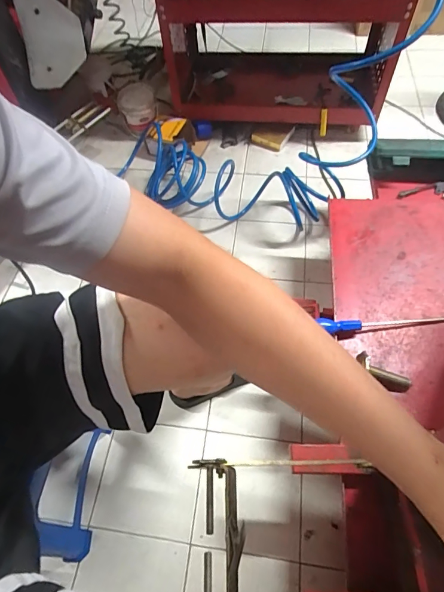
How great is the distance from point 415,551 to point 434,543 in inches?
0.90

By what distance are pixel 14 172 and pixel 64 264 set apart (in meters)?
0.07

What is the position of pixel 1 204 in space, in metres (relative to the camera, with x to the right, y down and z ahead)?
(-0.126, -0.052, 0.206)

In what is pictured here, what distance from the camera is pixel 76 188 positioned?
229 millimetres

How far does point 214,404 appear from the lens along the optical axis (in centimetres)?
81.8

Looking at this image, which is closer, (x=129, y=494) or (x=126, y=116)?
(x=129, y=494)

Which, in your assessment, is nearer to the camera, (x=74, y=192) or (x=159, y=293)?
(x=74, y=192)

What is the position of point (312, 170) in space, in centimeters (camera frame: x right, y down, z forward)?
(27.4, -38.2, 110.2)

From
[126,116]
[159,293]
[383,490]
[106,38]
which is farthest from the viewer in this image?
[106,38]

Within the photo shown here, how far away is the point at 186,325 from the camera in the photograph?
319 mm

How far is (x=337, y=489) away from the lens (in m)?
0.73

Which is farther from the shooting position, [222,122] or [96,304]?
[222,122]

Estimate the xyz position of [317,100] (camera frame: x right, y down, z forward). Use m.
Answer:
(0.298, -0.616, 1.134)

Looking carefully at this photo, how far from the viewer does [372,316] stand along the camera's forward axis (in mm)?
702

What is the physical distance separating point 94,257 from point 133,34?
65.44 inches

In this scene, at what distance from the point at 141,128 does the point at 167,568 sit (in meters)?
1.16

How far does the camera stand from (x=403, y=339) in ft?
2.21

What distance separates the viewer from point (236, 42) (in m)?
1.54

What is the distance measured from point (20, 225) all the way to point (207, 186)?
0.96 metres

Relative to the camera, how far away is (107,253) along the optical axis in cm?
24.9

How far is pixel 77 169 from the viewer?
9.14 inches

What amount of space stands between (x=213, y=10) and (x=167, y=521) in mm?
1179

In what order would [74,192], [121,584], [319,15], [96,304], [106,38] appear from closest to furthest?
[74,192], [96,304], [121,584], [319,15], [106,38]
